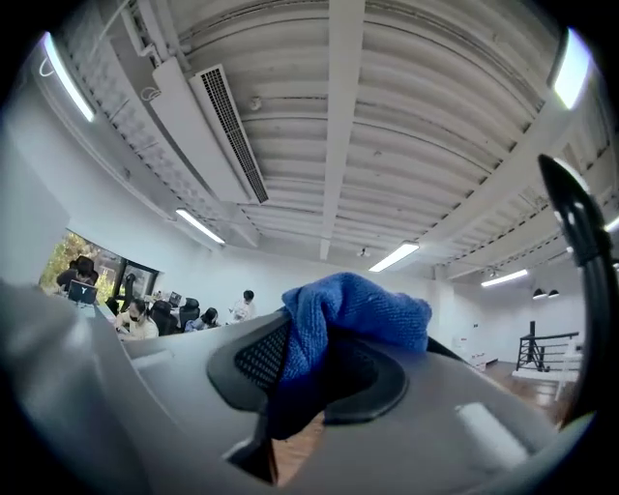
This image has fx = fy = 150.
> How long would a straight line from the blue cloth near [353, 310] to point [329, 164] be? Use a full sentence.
A string stretched from the blue cloth near [353, 310] to point [329, 164] would measure 1.22 meters.
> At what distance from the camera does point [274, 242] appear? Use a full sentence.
Looking through the camera, point [274, 242] is about 3.41 meters away.
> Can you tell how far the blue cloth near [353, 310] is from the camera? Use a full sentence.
The estimated depth of the blue cloth near [353, 310] from the camera is 0.07 meters.
